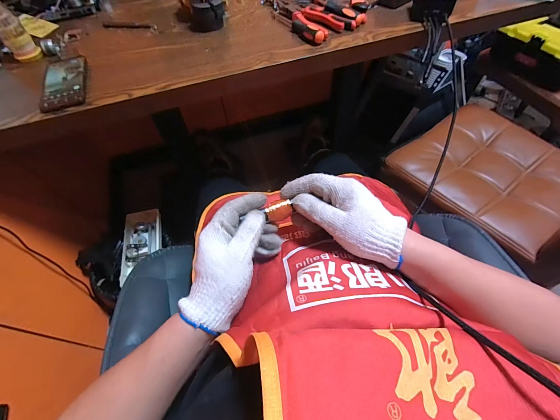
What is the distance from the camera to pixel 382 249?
304 mm

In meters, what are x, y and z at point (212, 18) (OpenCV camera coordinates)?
(-0.146, -0.415, 0.597)

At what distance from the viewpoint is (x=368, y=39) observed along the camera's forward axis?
1.894 feet

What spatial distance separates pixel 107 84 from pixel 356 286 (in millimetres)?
551

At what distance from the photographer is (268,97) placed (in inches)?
48.87

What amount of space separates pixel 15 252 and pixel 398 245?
78.2 cm

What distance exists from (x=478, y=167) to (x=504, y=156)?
0.084 meters

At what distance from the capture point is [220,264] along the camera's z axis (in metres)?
0.300

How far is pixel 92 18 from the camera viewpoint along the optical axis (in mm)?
663

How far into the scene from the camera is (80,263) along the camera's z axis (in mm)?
822

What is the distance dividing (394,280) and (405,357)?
126 millimetres

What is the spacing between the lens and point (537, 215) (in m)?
0.668

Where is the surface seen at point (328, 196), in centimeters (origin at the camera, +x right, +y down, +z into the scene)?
(5.8, -1.6, 32.9)

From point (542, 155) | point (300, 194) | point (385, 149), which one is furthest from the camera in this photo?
point (385, 149)

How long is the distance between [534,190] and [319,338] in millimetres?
817

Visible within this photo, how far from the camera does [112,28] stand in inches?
24.79

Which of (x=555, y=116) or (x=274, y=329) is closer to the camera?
(x=274, y=329)

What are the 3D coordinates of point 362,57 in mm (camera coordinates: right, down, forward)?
(300, -557, 1007)

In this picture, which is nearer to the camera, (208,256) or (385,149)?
(208,256)

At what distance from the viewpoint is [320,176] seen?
13.06 inches

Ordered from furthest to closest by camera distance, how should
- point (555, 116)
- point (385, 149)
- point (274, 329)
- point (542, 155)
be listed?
point (385, 149) > point (555, 116) > point (542, 155) > point (274, 329)

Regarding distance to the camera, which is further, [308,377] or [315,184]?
[315,184]

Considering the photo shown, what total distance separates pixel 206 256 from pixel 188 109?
1.129m
